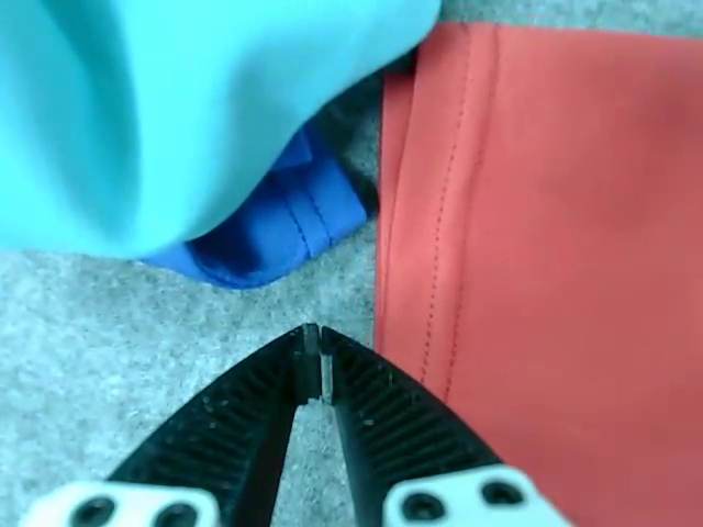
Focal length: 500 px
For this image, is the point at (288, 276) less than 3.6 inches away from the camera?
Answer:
no
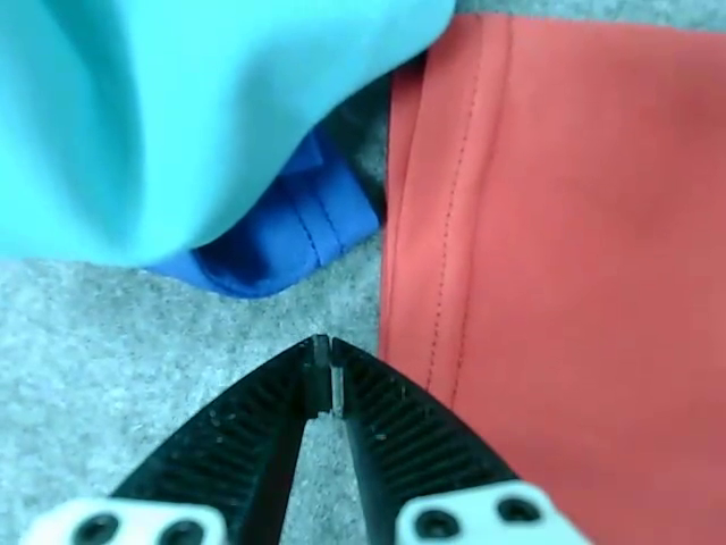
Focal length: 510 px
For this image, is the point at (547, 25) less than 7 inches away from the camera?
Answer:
yes
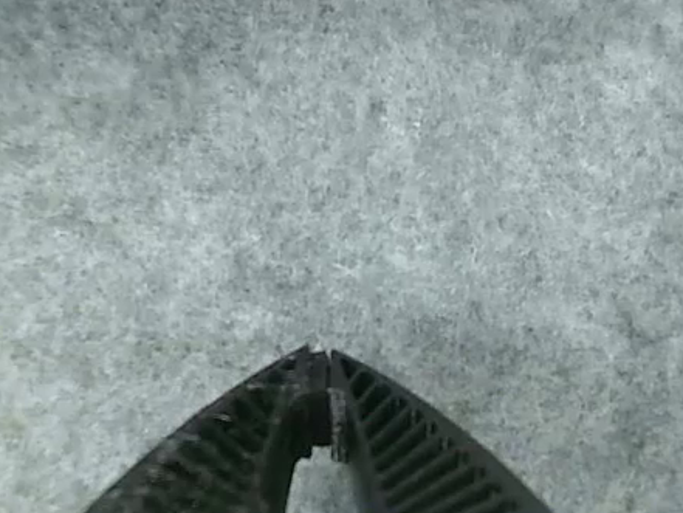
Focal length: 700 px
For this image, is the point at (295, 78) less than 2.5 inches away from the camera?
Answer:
no
